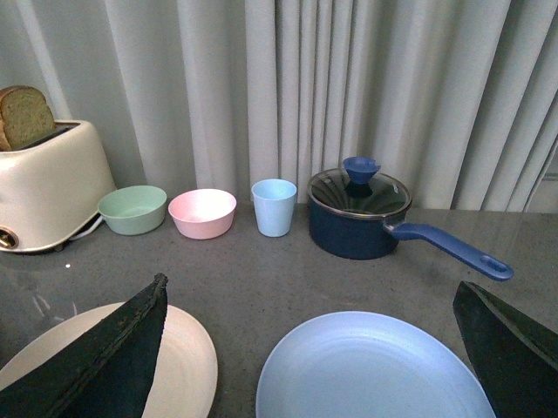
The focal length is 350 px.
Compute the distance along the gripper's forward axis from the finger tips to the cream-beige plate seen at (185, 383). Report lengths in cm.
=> 14.4
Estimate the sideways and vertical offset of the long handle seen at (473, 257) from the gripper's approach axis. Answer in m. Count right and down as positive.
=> (0.225, 0.184)
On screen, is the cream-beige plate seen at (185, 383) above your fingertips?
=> no
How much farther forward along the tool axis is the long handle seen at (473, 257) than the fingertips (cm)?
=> 25.8
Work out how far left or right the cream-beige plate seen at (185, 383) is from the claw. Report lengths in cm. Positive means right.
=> -10.6
